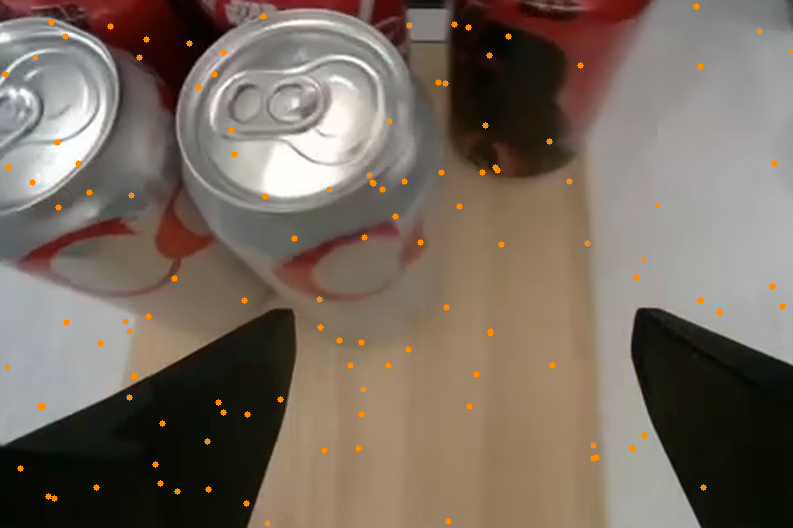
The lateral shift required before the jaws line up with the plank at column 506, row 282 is 0.03 meters right.
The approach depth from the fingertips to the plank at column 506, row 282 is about 0.12 meters.
